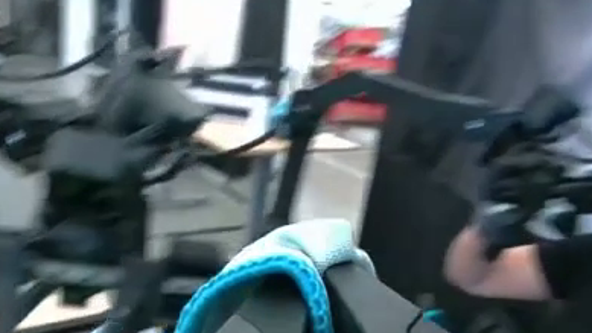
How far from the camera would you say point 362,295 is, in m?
about 0.082m

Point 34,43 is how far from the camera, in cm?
about 457.5cm

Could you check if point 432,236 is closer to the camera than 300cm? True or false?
true

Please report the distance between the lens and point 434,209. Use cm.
about 237.0cm

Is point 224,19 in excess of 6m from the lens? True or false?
false

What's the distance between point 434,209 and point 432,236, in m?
about 0.132m

